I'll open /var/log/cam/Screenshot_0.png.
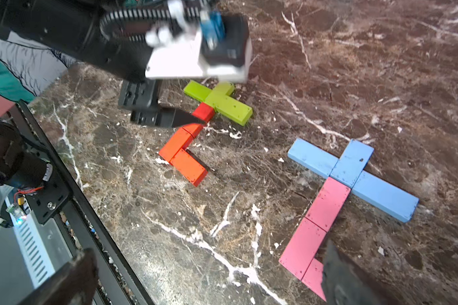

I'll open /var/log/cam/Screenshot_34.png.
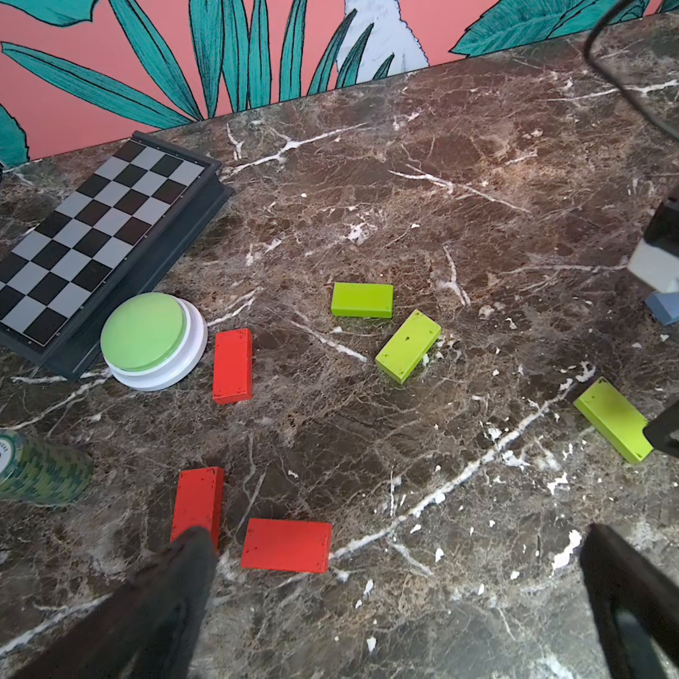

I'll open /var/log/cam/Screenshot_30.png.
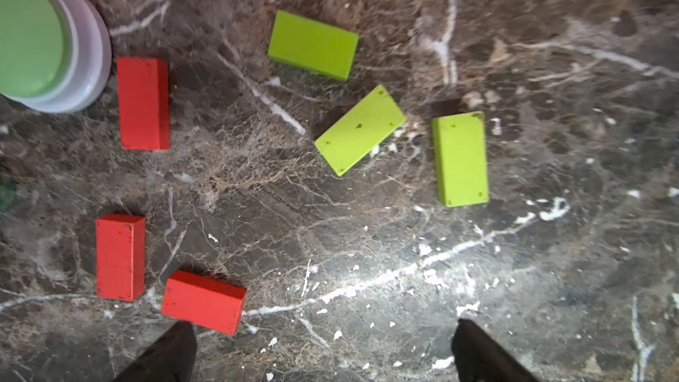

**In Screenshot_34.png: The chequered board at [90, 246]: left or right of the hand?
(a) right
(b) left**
(b) left

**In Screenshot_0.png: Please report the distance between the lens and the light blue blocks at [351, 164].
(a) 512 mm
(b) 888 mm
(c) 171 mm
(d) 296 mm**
(d) 296 mm

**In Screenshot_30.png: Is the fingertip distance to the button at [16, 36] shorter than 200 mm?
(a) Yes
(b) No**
(b) No

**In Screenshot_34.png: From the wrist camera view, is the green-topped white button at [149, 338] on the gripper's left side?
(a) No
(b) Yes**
(b) Yes

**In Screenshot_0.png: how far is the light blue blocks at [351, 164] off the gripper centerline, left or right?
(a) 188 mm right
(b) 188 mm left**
(a) 188 mm right

